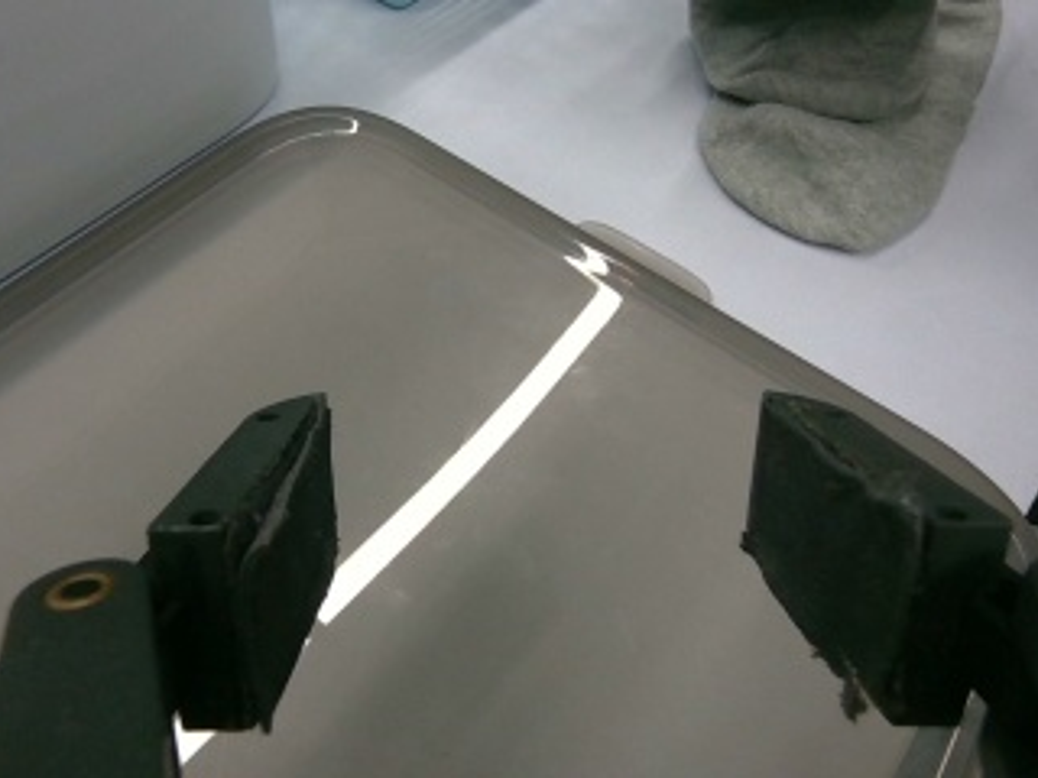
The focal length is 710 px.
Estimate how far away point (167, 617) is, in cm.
6.5
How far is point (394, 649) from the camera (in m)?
0.141
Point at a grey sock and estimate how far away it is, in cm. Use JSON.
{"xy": [841, 131], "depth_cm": 21.9}
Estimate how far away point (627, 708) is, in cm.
13.7
